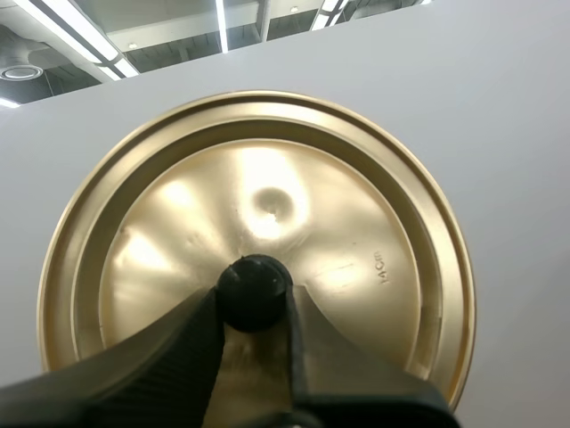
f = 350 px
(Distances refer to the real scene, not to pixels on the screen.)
I'm wondering how far the point at x=223, y=28 is from the point at x=52, y=139.
305 centimetres
What margin of depth does the point at x=204, y=25 have over the point at x=127, y=16?
49 centimetres
The point at x=52, y=139 or the point at x=223, y=28, which one's closer?
the point at x=52, y=139
Has the point at x=42, y=50 got more than 500 centimetres of space between it and the camera? (yes/no)
no
